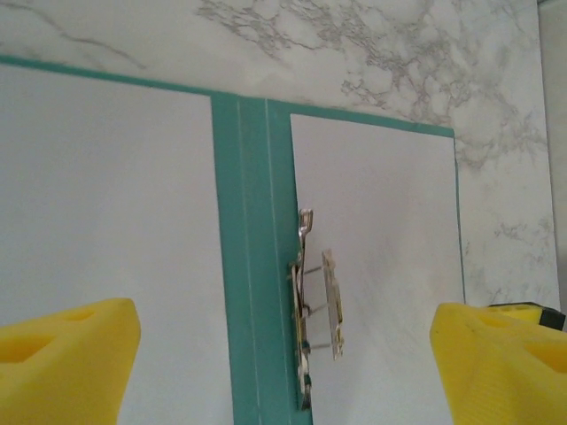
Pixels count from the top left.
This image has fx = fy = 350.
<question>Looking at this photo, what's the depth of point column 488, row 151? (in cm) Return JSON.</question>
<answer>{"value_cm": 40.5}</answer>
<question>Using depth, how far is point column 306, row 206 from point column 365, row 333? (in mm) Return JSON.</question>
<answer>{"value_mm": 112}</answer>
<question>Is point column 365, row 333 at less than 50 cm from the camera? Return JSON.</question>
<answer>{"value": true}</answer>
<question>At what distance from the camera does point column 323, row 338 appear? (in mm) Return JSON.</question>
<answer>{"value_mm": 241}</answer>
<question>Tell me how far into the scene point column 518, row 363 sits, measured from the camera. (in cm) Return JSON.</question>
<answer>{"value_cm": 6.1}</answer>
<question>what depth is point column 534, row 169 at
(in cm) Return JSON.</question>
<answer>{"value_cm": 48.9}</answer>
